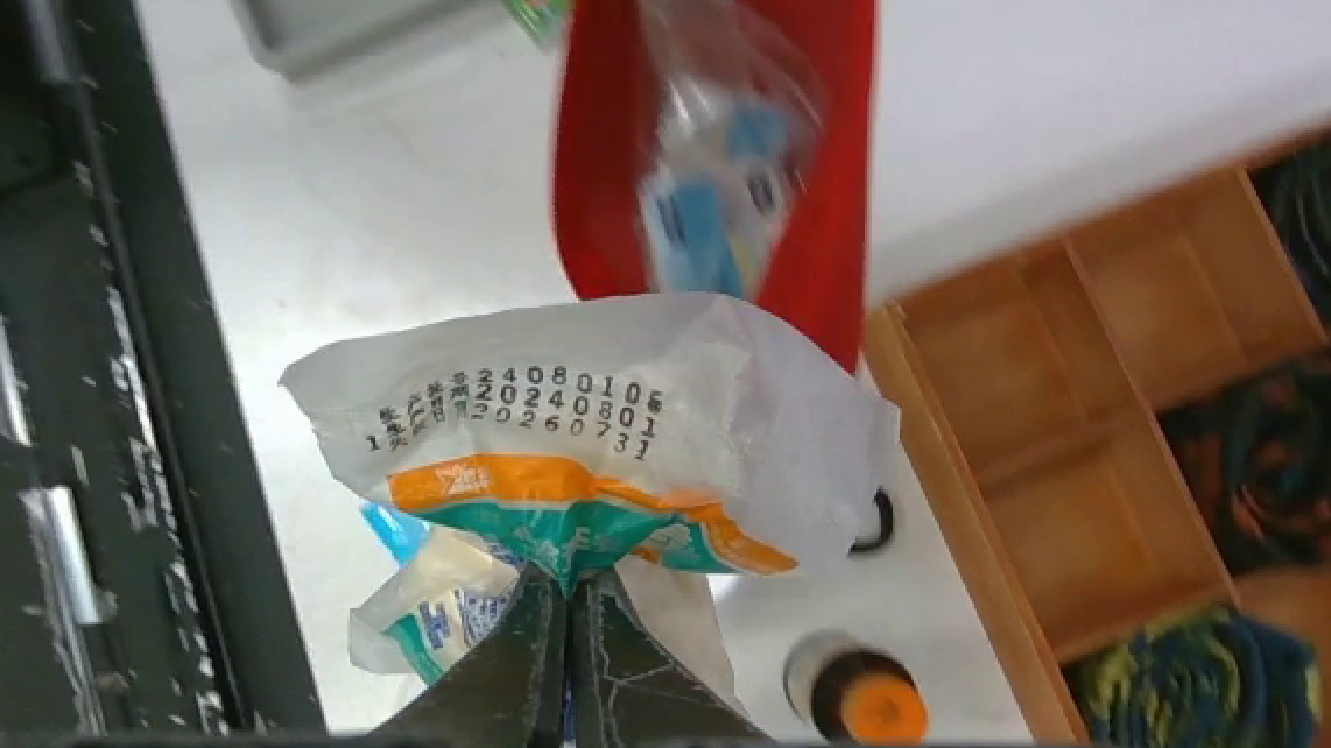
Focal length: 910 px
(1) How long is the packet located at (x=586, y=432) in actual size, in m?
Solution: 0.084 m or so.
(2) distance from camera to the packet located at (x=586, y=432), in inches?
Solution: Somewhere near 4.8 in.
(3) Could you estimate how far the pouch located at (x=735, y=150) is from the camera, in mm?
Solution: Approximately 262 mm.
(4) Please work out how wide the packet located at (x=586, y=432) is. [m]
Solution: Something like 0.036 m.
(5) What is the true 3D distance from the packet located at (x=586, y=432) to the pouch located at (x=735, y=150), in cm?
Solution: 17.0 cm
